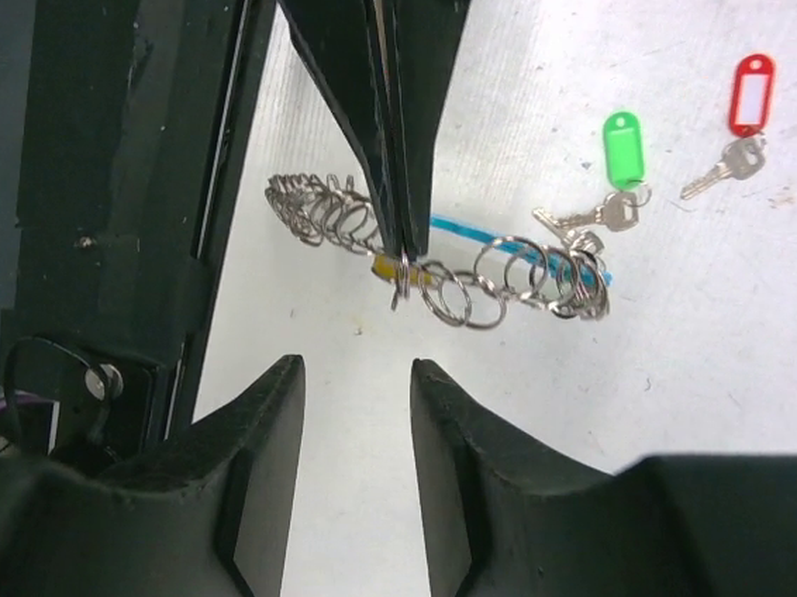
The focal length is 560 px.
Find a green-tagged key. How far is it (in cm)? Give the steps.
Pixel: (621, 151)
Edges: (620, 110), (627, 190)
Size in pixels = √((627 − 620)² + (190 − 110)²) = 80 px
Actual size ≈ 5.1 cm
Depth = focal length × actual size / size in pixels = 560 × 5.1 / 80 = 35.7 cm
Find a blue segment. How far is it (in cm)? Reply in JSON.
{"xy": [476, 234], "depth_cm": 37.8}
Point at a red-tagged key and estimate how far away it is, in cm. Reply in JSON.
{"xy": [751, 93], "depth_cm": 34.2}
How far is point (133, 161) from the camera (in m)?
0.387
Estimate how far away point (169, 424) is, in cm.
43.7
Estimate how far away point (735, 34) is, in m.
0.336
